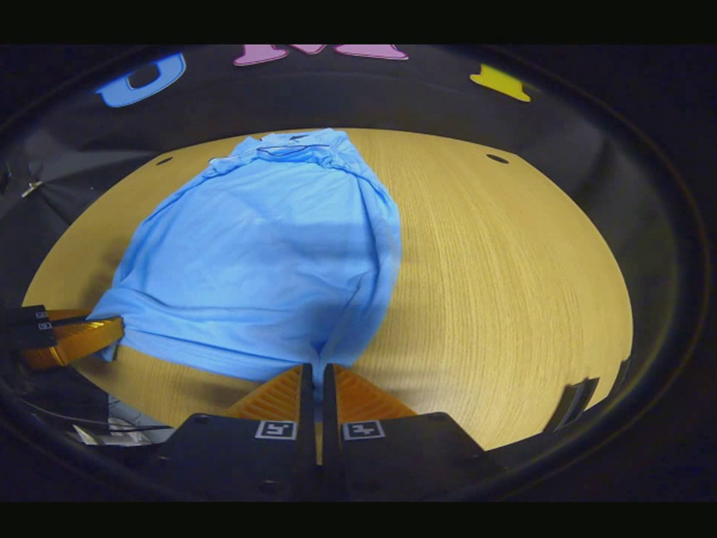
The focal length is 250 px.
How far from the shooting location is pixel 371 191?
0.907ft

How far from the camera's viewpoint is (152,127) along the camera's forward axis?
41.4 centimetres

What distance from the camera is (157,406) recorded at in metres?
0.102

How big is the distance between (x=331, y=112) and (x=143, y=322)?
660 mm

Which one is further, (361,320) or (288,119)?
(288,119)

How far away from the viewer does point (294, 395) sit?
95 mm

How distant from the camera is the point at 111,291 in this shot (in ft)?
0.468

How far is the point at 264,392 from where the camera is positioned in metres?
0.094

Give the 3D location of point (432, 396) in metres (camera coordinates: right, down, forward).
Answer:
(0.052, 0.090, 0.128)

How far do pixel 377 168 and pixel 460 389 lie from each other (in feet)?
1.108

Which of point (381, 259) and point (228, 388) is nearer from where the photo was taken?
point (228, 388)

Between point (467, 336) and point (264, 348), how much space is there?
0.147 metres

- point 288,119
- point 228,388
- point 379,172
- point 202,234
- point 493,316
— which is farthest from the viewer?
point 288,119

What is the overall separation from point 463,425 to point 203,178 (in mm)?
487

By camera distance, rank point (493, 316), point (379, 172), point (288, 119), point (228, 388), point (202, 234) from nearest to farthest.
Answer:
point (228, 388) → point (493, 316) → point (202, 234) → point (379, 172) → point (288, 119)

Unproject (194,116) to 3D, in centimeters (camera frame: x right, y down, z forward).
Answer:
(-44.9, -52.9, 43.6)

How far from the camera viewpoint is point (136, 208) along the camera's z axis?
292mm

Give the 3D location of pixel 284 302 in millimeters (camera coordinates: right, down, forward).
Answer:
(-55, 29, 172)

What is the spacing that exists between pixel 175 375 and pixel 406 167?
0.416 m

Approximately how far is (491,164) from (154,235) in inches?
24.49

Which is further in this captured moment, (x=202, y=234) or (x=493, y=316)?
(x=202, y=234)

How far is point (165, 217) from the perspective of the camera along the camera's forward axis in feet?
0.789

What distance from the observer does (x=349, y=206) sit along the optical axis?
26.0 centimetres
